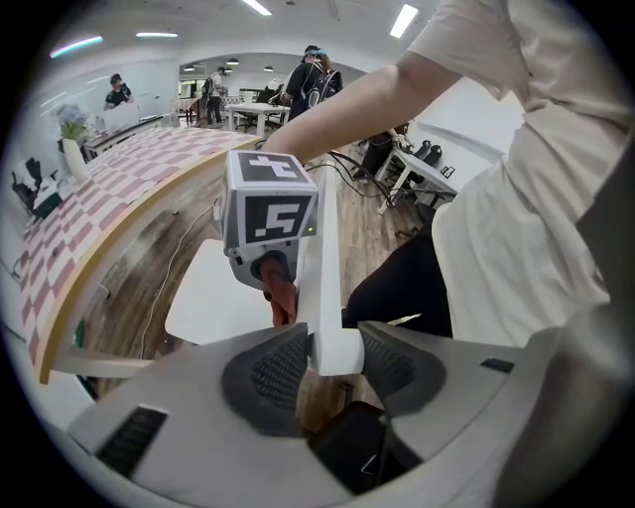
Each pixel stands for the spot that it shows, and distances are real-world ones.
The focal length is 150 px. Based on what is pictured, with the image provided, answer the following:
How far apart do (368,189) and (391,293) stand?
2.34 meters

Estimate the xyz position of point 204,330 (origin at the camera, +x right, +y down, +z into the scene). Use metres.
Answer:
(-0.379, 0.248, 0.360)

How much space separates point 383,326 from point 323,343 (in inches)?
1.42

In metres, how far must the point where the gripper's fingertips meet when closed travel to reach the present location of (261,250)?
0.10

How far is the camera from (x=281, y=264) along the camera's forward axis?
0.22 metres

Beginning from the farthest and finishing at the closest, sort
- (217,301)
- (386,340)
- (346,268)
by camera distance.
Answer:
1. (346,268)
2. (217,301)
3. (386,340)

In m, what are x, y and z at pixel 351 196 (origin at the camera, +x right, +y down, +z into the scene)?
(0.352, -0.758, 1.975)

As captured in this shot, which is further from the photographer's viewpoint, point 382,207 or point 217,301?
point 382,207

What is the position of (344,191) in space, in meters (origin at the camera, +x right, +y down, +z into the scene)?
(0.261, -0.842, 2.005)

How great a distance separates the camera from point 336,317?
98mm

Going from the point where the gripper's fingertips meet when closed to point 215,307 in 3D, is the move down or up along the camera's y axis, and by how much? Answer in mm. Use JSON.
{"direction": "down", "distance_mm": 132}

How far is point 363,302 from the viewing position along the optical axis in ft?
1.43

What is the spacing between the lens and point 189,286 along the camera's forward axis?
0.42 meters

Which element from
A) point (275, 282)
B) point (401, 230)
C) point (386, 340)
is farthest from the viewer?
point (401, 230)

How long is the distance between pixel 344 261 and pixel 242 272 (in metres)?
1.10

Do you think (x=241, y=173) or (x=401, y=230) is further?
(x=401, y=230)

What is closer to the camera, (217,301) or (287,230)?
(287,230)

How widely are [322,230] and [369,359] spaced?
0.357 ft

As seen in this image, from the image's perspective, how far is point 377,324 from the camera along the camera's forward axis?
0.08 metres

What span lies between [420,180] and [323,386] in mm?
3436

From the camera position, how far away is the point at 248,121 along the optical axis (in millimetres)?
2777

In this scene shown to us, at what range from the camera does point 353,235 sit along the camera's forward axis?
1.48 metres

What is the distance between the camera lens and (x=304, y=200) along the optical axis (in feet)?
0.37

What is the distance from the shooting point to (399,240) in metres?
1.68

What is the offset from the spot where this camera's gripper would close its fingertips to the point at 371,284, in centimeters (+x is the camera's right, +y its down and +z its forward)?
(12.4, 4.1, 31.1)

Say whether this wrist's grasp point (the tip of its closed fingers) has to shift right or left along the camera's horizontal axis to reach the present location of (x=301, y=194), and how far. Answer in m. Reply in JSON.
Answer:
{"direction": "left", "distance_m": 0.027}

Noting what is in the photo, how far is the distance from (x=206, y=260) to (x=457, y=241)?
74.7 cm
